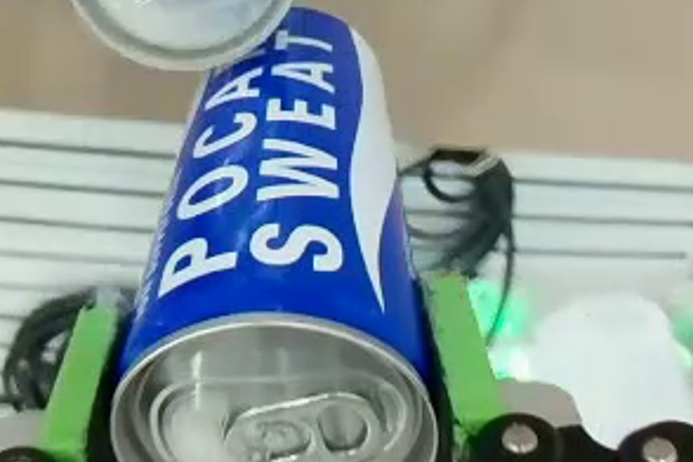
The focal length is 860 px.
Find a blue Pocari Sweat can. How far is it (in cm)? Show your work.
Pixel: (272, 225)
Edge pixels: (134, 301), (409, 258)
Apparent span = √((409 − 134)² + (301 − 258)²) = 278 px
True span ≈ 4.4 cm
Distance from the camera = focal length × true span / apparent span = 860 × 4.4 / 278 = 13.6 cm
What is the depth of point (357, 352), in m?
0.12
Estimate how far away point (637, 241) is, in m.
0.61
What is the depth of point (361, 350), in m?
0.11
